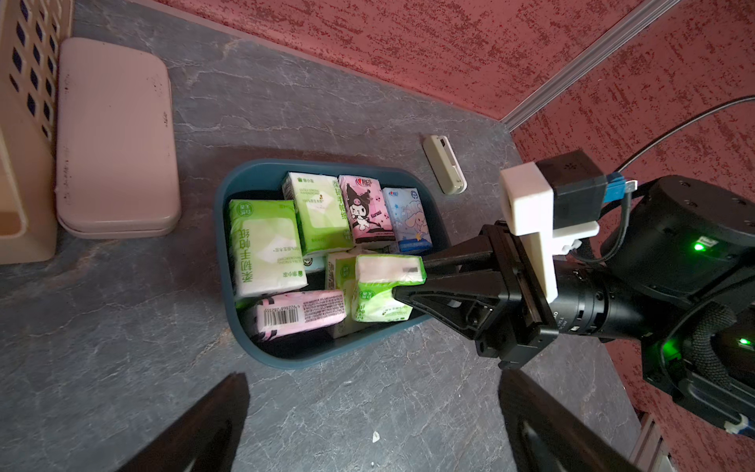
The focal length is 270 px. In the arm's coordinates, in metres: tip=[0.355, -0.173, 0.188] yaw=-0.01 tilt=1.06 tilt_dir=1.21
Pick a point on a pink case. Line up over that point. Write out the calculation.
Pink case: at (116, 190)
Going straight down, the gripper lands at: (267, 384)
Gap right in the image ≈ -0.136 m
Gap up in the image ≈ 0.120 m
Image right, in the arm's axes = (cos(yaw), sin(yaw)) = (cos(-0.01), sin(-0.01)) = (1.000, -0.010)
Image up, in the arm's axes = (-sin(yaw), cos(yaw)) = (0.010, 1.000)
Move = gap right * image right + gap up * image up = -0.136 * (1.000, -0.010) + 0.120 * (0.010, 1.000) = (-0.135, 0.121) m
New position = tip + move = (0.355, -0.173) + (-0.135, 0.121) = (0.220, -0.052) m
Distance to move = sqrt((-0.135)^2 + 0.121^2) = 0.181 m
Lined up to begin with (within 0.02 m)? 0.181 >= 0.02, so no
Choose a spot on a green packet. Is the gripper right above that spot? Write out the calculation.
Green packet: at (383, 271)
Going straight down, the gripper lands at: (267, 384)
Gap right in the image ≈ 0.051 m
Gap up in the image ≈ 0.073 m
Image right, in the arm's axes = (cos(yaw), sin(yaw)) = (cos(-0.01), sin(-0.01)) = (1.000, -0.010)
Image up, in the arm's axes = (-sin(yaw), cos(yaw)) = (0.010, 1.000)
Move = gap right * image right + gap up * image up = 0.051 * (1.000, -0.010) + 0.073 * (0.010, 1.000) = (0.052, 0.072) m
New position = tip + move = (0.355, -0.173) + (0.052, 0.072) = (0.407, -0.101) m
Distance to move = sqrt(0.052^2 + 0.072^2) = 0.089 m
Lined up (within 0.02 m)? 0.089 >= 0.02, so no
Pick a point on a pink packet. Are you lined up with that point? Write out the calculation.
Pink packet: at (373, 235)
Going straight down, the gripper lands at: (267, 384)
Gap right in the image ≈ 0.070 m
Gap up in the image ≈ 0.128 m
Image right, in the arm's axes = (cos(yaw), sin(yaw)) = (cos(-0.01), sin(-0.01)) = (1.000, -0.010)
Image up, in the arm's axes = (-sin(yaw), cos(yaw)) = (0.010, 1.000)
Move = gap right * image right + gap up * image up = 0.070 * (1.000, -0.010) + 0.128 * (0.010, 1.000) = (0.071, 0.127) m
New position = tip + move = (0.355, -0.173) + (0.071, 0.127) = (0.426, -0.046) m
Distance to move = sqrt(0.071^2 + 0.127^2) = 0.145 m
Lined up (within 0.02 m)? 0.145 >= 0.02, so no
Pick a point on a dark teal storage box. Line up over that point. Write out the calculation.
Dark teal storage box: at (255, 179)
Going straight down, the gripper lands at: (267, 384)
Gap right in the image ≈ -0.048 m
Gap up in the image ≈ 0.150 m
Image right, in the arm's axes = (cos(yaw), sin(yaw)) = (cos(-0.01), sin(-0.01)) = (1.000, -0.010)
Image up, in the arm's axes = (-sin(yaw), cos(yaw)) = (0.010, 1.000)
Move = gap right * image right + gap up * image up = -0.048 * (1.000, -0.010) + 0.150 * (0.010, 1.000) = (-0.046, 0.150) m
New position = tip + move = (0.355, -0.173) + (-0.046, 0.150) = (0.309, -0.023) m
Distance to move = sqrt((-0.046)^2 + 0.150^2) = 0.157 m
Lined up to begin with (within 0.02 m)? 0.157 >= 0.02, so no
